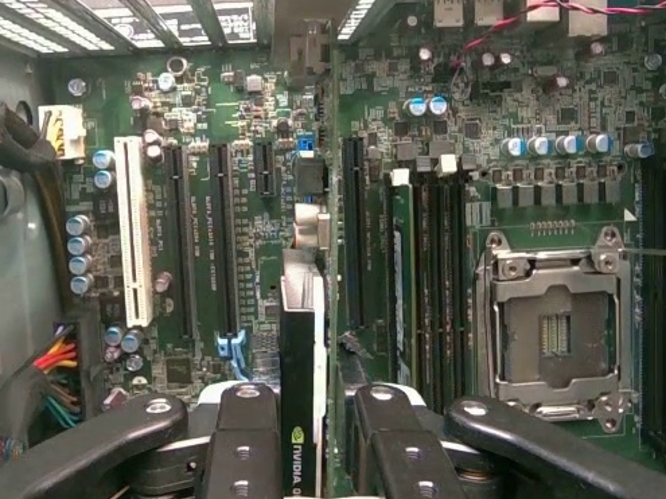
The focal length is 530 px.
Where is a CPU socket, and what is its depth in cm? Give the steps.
Location: (555, 335)
Edge pixels: (478, 329), (627, 329)
Size in pixels = 627 - 478 = 149 px
True size ≈ 7.5 cm
Depth = focal length × true size / size in pixels = 530 × 7.5 / 149 = 26.7 cm
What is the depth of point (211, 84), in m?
0.25
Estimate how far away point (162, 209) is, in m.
0.25
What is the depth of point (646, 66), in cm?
24.8
